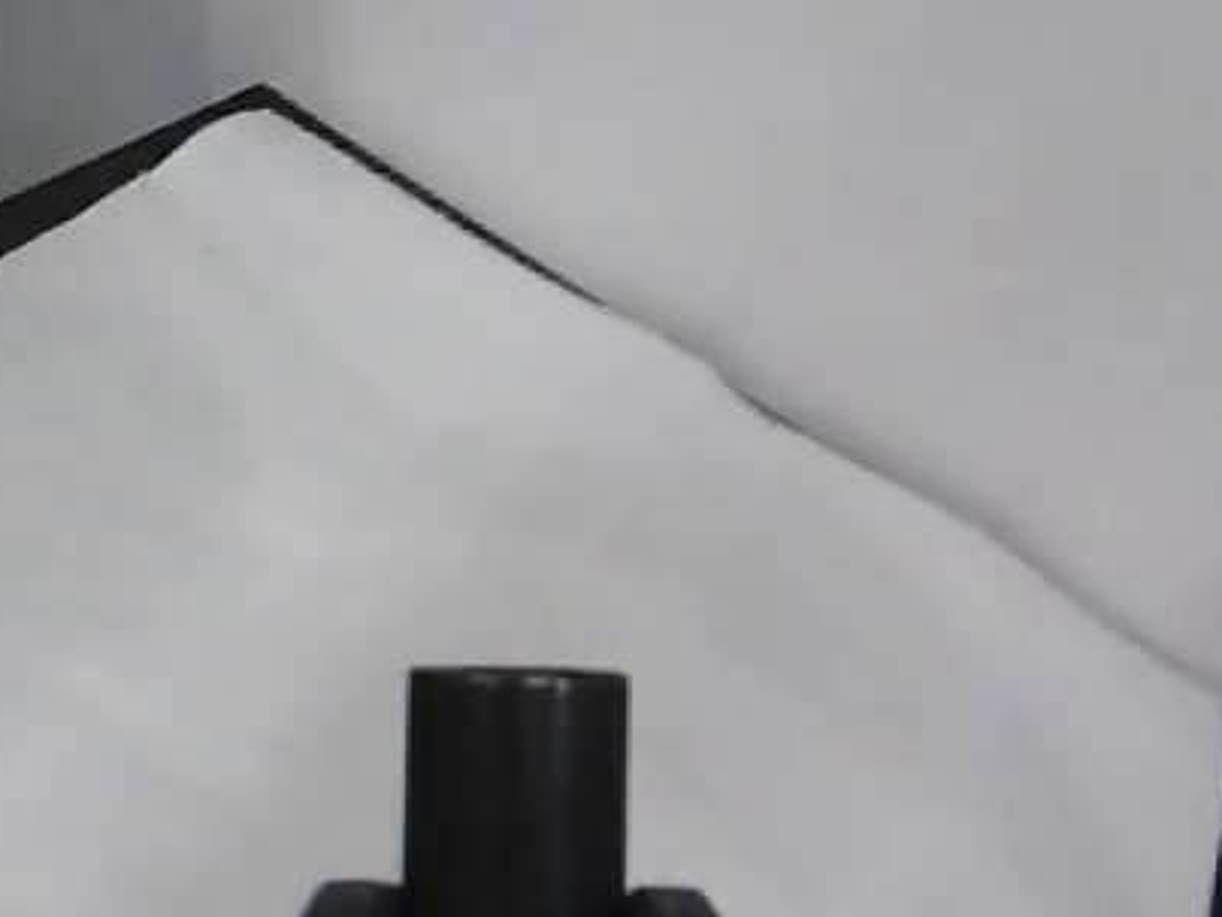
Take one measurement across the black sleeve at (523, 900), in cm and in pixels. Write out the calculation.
True span ≈ 1.7 cm
Opposite edges: (403, 898), (624, 902)
Span in the image = sqrt((624 - 403)^2 + (902 - 898)^2) = 221 px
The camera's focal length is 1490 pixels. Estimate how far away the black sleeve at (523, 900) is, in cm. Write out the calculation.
Depth = focal length * true span / span in the image = 1490 * 1.7 / 221 = 11.5 cm
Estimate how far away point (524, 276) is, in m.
0.758
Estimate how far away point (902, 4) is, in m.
0.625
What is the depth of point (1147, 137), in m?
0.609
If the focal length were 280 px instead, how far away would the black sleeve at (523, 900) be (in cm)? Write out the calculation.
Depth = focal length * true span / span in the image = 280 * 1.7 / 221 = 2.2 cm
